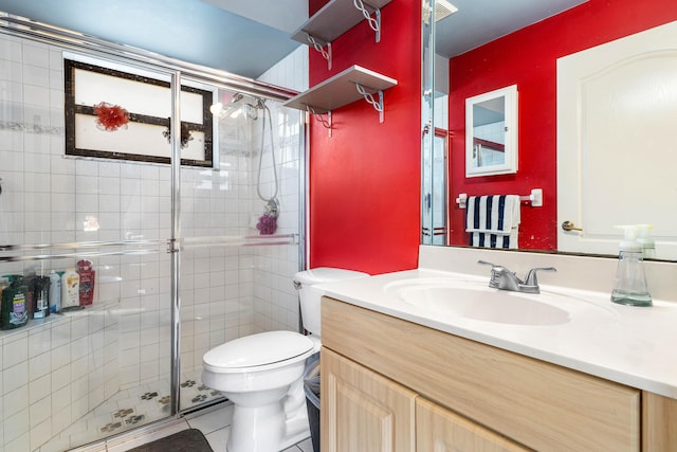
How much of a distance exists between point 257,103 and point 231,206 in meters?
0.66

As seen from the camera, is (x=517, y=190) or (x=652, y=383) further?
(x=517, y=190)

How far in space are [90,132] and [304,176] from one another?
1.13 meters

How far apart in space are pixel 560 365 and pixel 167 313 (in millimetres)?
1881

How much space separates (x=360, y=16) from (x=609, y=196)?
4.26 ft

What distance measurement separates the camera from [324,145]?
6.15 feet

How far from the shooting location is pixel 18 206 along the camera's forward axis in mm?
1452

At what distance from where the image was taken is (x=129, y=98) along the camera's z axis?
1.69m

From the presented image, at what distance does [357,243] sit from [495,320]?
32.3 inches

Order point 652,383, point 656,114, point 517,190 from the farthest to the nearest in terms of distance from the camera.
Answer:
point 517,190
point 656,114
point 652,383

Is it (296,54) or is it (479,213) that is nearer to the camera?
(479,213)

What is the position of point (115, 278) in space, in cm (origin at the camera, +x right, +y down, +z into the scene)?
(-122, 29, 177)

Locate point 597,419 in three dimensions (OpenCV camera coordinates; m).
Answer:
(0.35, 0.26, 0.44)

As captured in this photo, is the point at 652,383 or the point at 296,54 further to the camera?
the point at 296,54

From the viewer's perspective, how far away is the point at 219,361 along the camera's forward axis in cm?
129

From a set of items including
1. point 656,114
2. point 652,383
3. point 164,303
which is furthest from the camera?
point 164,303

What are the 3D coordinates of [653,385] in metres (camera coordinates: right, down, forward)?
(0.39, 0.20, 0.40)

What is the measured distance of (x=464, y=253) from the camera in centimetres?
117

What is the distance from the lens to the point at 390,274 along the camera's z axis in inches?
46.6

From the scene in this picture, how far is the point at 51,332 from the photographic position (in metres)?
1.56

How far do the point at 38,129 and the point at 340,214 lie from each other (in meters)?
1.47

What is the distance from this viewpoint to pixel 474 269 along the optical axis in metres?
1.14

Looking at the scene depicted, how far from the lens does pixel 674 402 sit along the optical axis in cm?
40
